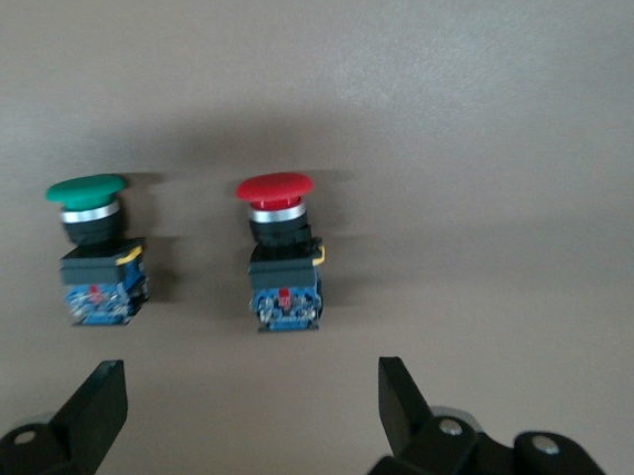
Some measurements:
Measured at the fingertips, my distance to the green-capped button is 5.0 in.
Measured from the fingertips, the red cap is 3.3 in away.
